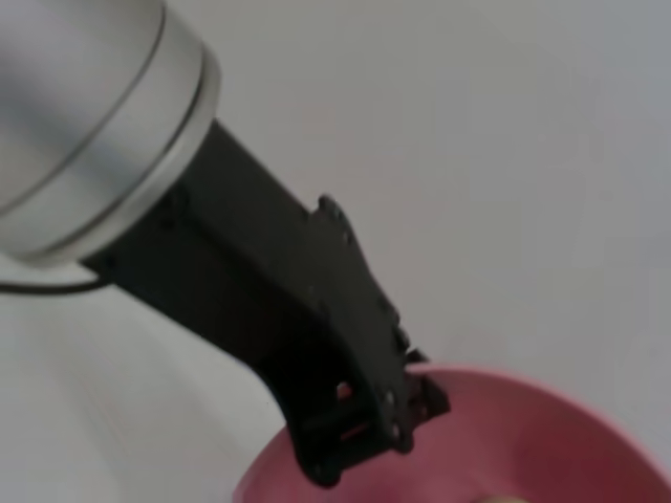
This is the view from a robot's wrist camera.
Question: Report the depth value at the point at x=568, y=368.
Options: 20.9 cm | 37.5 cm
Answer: 37.5 cm

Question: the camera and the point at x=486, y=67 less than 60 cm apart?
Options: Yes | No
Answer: Yes

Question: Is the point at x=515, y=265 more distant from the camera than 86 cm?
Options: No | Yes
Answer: No

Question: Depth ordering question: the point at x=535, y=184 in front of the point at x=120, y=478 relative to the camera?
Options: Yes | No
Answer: No

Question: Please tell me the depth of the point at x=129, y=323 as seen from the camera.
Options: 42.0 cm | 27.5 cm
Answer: 42.0 cm

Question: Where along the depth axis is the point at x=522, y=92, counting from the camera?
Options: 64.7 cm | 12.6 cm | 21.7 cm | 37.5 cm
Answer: 37.5 cm

